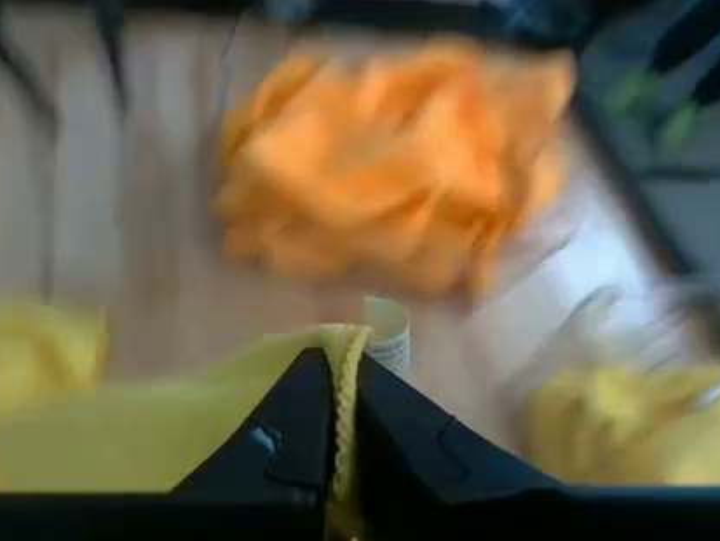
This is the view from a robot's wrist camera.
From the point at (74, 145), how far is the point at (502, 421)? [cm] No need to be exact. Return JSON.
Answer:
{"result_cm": 39}
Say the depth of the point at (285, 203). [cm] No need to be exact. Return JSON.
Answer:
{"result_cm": 36}
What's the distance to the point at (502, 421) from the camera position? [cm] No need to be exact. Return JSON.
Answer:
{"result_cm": 42}
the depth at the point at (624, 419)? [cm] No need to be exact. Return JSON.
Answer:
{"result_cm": 34}
